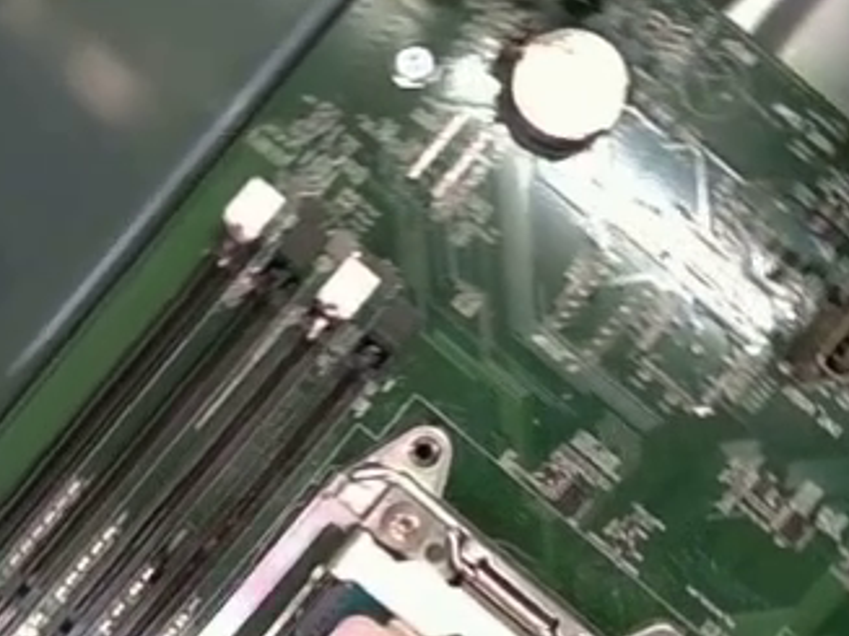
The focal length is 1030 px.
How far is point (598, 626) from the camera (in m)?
0.19
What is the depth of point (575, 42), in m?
0.18
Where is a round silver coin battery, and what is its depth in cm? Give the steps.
Pixel: (569, 76)
Opposite edges: (515, 116), (619, 58)
Size in the image = √((619 − 515)² + (116 − 58)²) = 119 px
True size ≈ 2.1 cm
Depth = focal length × true size / size in the image = 1030 × 2.1 / 119 = 18.2 cm
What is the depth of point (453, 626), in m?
0.18
